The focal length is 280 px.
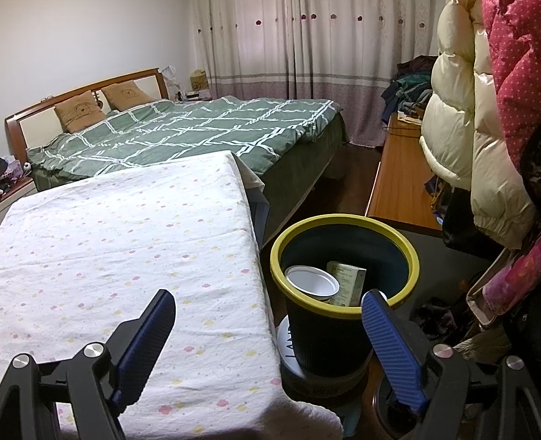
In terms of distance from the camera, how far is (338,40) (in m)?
2.420

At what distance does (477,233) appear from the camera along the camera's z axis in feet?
1.380

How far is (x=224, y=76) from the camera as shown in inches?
123.65

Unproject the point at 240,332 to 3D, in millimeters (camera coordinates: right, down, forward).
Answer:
(-28, 108, 252)

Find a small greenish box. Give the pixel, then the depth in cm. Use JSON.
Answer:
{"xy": [348, 281], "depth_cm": 47.9}

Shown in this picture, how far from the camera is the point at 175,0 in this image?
2.609 metres

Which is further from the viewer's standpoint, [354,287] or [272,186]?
[272,186]

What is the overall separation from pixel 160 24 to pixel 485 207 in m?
3.668

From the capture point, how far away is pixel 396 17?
2.046 m

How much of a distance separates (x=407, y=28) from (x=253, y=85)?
1.909 meters

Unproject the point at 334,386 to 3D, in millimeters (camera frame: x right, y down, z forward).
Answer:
(129, 334, 481)

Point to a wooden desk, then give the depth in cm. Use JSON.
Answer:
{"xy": [398, 183], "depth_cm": 87.9}

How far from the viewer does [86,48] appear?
190.2 centimetres

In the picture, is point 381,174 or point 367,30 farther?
point 367,30

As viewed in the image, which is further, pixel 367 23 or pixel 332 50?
pixel 332 50

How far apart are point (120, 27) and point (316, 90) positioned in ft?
7.545

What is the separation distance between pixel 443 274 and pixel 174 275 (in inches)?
28.54

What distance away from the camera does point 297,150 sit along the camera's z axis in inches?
54.80

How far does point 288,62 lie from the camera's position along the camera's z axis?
2.781 metres

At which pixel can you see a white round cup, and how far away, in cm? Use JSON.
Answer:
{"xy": [311, 283], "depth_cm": 44.6}

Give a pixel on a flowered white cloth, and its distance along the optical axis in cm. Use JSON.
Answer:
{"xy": [98, 251], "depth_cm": 37.1}
